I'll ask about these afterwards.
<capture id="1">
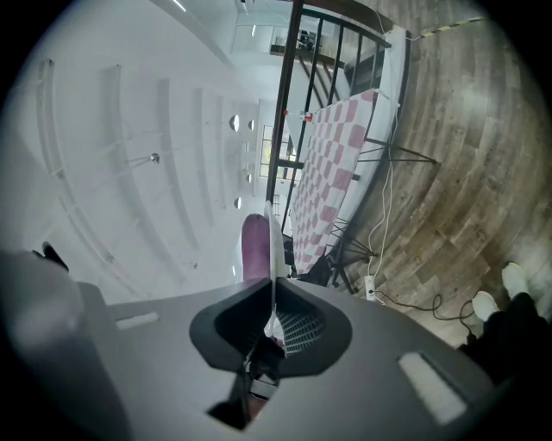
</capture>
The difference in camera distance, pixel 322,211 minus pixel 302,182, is -44.8 centimetres.
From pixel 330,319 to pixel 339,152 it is 60.3 centimetres.
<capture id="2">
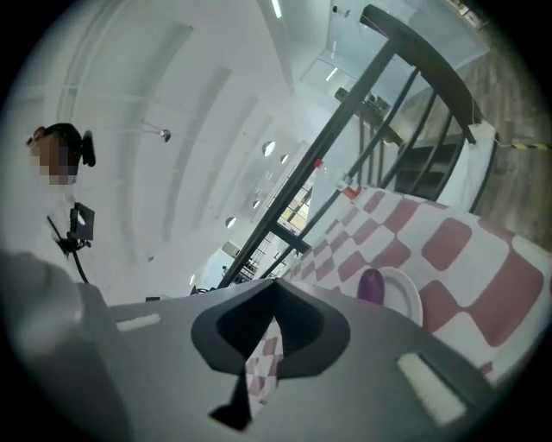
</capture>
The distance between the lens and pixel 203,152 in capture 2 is 314.0 centimetres.
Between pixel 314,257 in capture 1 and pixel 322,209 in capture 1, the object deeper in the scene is pixel 314,257 in capture 1.
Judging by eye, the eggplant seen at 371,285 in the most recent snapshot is 18.4 centimetres from the camera.
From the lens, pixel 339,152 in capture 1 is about 49.4 centimetres away.
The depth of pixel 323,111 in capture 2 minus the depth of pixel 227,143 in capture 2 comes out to -111.3 centimetres.
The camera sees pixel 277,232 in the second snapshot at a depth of 77.3 centimetres.
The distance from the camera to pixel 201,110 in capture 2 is 229.9 centimetres.
